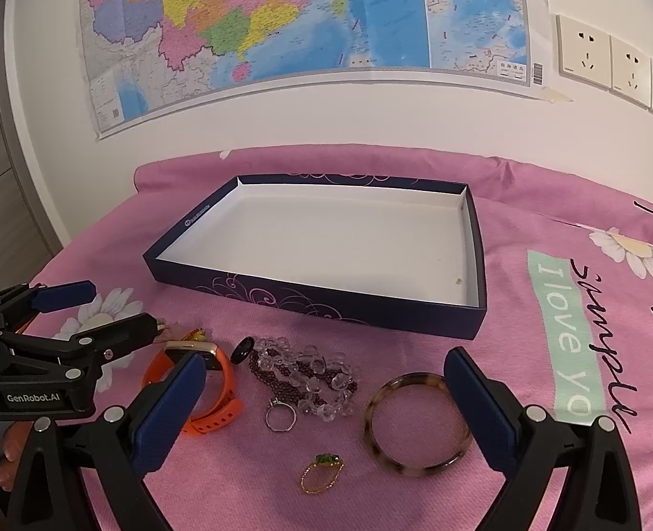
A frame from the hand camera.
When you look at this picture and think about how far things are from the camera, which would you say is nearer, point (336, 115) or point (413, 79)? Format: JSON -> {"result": "point (413, 79)"}
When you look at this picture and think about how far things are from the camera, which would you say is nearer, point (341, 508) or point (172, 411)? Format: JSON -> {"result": "point (172, 411)"}
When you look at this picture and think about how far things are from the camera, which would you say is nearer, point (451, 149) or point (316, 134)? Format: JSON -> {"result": "point (451, 149)"}
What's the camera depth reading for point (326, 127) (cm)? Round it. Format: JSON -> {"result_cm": 39}
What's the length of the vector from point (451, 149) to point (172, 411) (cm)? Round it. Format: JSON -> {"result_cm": 40}
